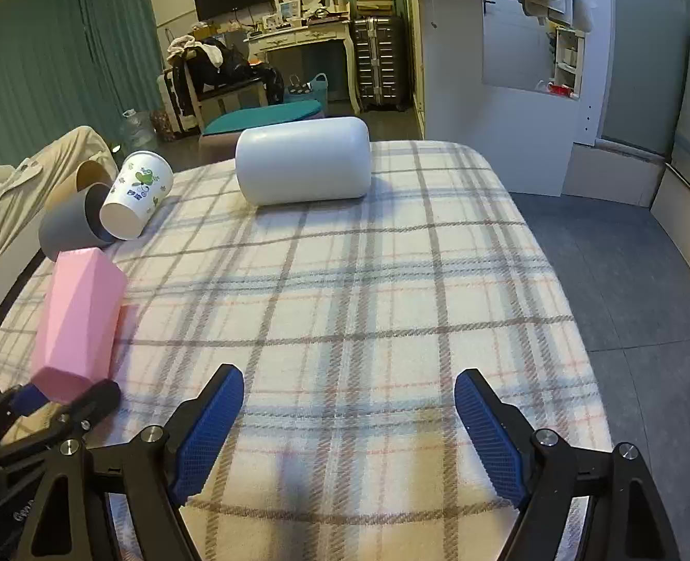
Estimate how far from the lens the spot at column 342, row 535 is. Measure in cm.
9.9 cm

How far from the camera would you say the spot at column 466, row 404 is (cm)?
10.0 cm

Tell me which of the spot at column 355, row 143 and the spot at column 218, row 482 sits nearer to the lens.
the spot at column 218, row 482

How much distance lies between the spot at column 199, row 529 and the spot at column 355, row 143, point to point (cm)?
25.8 cm

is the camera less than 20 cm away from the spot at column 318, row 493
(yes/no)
yes

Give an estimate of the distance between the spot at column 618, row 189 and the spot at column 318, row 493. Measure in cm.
164.5 cm

